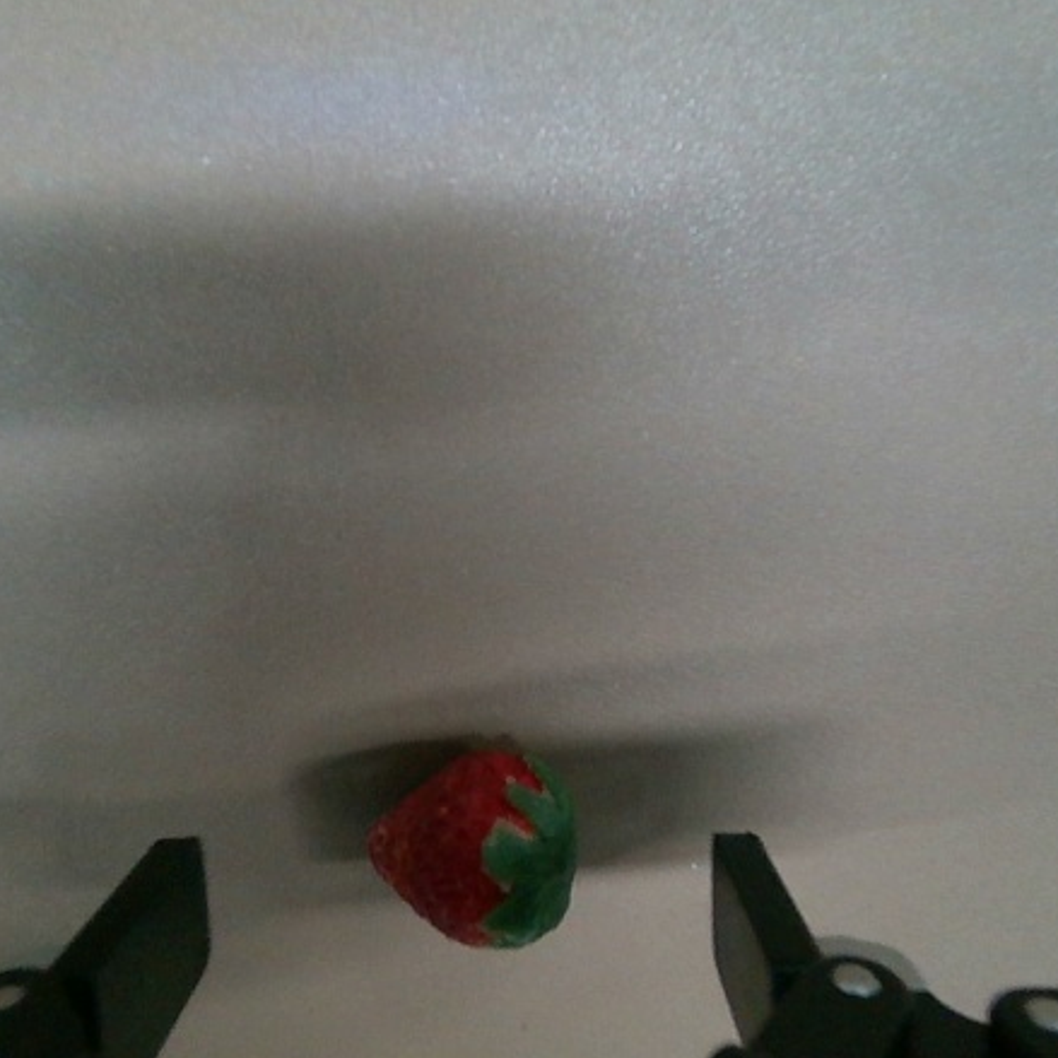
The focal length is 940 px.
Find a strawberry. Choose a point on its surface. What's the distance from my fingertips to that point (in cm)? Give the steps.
Where the fingertips would meet: at (460, 861), depth ≈ 16.4 cm
Strawberry: at (473, 847), depth ≈ 14.7 cm
Forward = object depth − fingertip depth = 14.7 − 16.4 = -1.7 cm
Right of the fingertips ≈ 0.3 cm
Down from the fingertips ≈ -0.8 cm
Total distance = √(forward² + right² + down²) = √((-1.7)² + 0.3² + (-0.8)²) = 1.9 cm
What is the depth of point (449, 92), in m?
0.131
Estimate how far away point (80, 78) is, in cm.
12.7
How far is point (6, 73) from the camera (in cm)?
12.7
